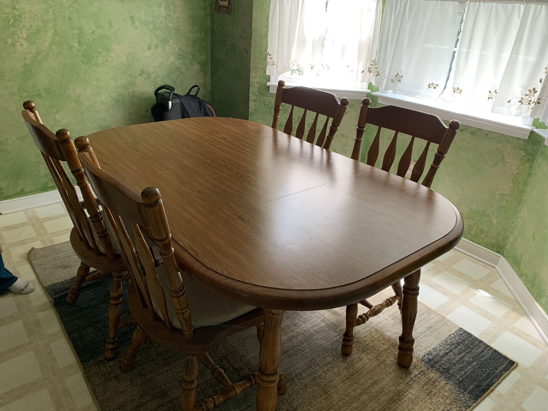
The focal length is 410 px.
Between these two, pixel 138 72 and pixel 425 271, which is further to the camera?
pixel 138 72

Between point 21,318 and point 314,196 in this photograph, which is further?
point 21,318

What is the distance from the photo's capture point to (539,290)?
2.13 m

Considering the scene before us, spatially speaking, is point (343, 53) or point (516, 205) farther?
point (343, 53)

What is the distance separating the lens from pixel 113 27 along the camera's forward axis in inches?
109

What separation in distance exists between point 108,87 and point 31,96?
0.49 m

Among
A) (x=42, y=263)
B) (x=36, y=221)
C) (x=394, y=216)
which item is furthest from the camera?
(x=36, y=221)

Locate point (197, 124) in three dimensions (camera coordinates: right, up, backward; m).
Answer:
(-0.42, 0.45, -2.23)

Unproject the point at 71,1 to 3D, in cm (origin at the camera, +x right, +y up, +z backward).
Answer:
(-128, 129, -256)

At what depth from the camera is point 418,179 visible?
5.79 feet

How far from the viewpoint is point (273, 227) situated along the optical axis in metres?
1.24

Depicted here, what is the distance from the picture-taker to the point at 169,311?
1229mm

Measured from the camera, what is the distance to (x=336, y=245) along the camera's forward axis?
1.17 metres

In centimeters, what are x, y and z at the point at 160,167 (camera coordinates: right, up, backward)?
(-45, 15, -161)

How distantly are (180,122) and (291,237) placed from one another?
1.30 metres

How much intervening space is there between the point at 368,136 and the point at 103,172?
258cm

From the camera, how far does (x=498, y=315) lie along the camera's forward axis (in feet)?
7.06

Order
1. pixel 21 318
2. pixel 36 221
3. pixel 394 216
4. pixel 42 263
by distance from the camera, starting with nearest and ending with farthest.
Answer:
pixel 394 216
pixel 21 318
pixel 42 263
pixel 36 221

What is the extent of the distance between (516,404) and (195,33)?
304cm

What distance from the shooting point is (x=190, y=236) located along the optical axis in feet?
3.82

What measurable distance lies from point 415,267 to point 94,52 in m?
2.57

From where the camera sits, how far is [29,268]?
2.24 meters

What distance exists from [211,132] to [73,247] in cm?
88
